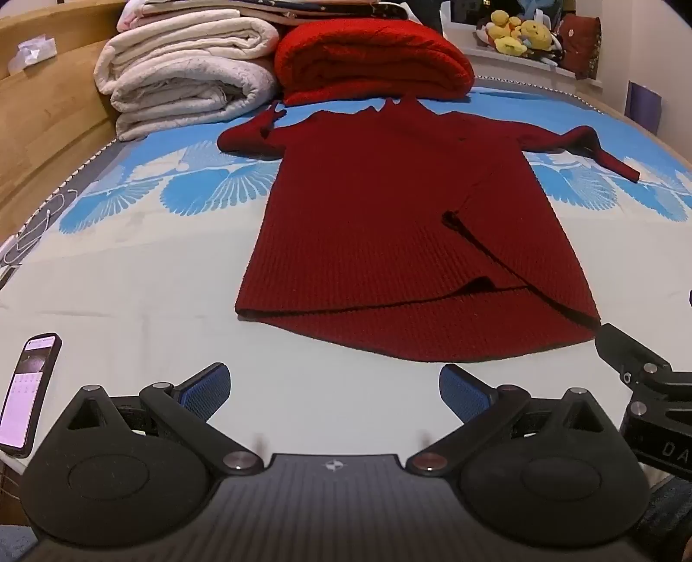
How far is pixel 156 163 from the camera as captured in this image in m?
0.615

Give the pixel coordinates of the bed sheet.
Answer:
(130, 268)

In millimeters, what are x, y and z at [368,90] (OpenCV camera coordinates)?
(86, -561, 783)

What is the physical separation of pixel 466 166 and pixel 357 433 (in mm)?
398

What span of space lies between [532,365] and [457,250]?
139 mm

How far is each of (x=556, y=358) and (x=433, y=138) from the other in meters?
0.430

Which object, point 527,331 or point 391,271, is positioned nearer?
point 527,331

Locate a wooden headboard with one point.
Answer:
[39,130]

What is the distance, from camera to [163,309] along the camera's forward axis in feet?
0.988

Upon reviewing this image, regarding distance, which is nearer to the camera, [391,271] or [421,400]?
[421,400]

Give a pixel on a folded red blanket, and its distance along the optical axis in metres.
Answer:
(372,56), 0.694 metres

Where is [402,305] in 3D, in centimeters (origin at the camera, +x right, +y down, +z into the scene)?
(5.6, 1.4, 27.5)

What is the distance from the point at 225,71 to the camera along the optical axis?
2.231 ft

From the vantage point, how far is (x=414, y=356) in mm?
242

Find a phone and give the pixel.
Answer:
(28,394)

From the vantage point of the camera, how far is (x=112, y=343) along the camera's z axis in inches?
10.75

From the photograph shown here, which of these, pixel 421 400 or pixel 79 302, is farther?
pixel 79 302

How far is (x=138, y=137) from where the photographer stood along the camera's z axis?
2.639 ft

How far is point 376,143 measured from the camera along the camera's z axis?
496 mm

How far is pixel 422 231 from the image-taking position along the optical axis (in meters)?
0.332

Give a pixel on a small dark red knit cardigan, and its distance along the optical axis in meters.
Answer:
(389, 225), 0.343 meters

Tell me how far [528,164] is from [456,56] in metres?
0.515
